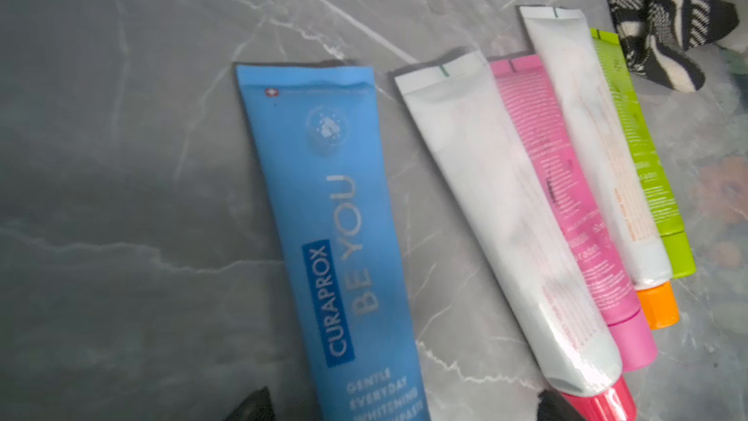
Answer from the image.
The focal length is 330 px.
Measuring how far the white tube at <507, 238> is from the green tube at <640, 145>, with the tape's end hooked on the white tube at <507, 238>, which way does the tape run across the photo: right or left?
Right

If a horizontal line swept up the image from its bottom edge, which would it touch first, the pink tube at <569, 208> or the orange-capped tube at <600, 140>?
The pink tube

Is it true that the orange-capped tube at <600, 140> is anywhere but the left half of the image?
Yes

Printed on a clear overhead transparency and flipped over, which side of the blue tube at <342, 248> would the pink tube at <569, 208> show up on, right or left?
Left

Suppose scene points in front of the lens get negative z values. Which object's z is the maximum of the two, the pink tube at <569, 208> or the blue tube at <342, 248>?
The blue tube

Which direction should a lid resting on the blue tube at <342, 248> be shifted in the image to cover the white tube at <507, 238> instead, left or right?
Right

